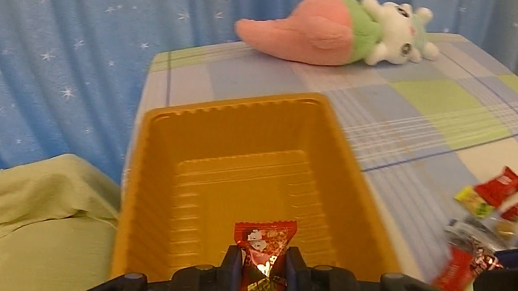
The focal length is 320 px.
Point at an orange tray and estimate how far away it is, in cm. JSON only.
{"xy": [214, 165], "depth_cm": 38.2}
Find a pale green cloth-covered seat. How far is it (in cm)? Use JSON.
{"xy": [19, 240], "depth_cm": 70.2}
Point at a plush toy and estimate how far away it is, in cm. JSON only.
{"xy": [332, 28], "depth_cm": 46.2}
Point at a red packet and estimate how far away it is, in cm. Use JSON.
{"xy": [262, 241], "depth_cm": 15.6}
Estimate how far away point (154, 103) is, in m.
0.49
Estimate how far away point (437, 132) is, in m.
0.42
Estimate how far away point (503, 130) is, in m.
0.42
